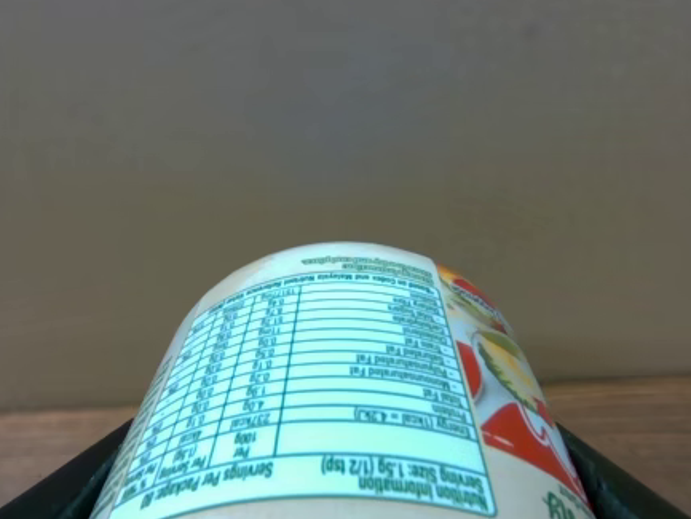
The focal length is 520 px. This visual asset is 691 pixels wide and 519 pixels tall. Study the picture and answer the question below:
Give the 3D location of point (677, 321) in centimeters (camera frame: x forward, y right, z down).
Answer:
(28.5, 18.3, 3.4)

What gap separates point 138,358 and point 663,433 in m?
0.29

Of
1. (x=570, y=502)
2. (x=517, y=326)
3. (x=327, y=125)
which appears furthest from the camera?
(x=517, y=326)

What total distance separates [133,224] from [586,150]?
0.21 metres

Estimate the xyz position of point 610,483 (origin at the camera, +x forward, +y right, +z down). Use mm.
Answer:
(69, 35, 30)

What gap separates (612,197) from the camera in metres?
0.24

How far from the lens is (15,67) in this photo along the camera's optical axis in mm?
196

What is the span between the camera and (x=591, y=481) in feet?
0.23

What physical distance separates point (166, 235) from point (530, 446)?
20.7 cm

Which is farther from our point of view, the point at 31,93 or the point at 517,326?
the point at 517,326

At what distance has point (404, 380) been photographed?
6.8 centimetres

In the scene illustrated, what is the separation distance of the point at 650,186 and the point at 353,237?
0.457 feet

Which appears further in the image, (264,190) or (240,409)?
(264,190)

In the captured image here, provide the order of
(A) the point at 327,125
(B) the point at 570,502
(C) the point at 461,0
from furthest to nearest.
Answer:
1. (A) the point at 327,125
2. (C) the point at 461,0
3. (B) the point at 570,502

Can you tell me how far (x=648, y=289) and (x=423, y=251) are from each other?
12.5cm

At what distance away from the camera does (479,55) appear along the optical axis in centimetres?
20.2

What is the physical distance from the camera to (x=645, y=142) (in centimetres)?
22.6

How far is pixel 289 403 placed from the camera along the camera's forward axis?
0.06 metres

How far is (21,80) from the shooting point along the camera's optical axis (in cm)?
19.9

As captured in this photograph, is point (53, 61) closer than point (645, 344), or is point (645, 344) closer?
point (53, 61)

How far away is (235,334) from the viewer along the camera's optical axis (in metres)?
0.08

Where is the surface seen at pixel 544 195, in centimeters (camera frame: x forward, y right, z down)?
(23.8, 9.2, -2.9)

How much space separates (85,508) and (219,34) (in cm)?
17.3
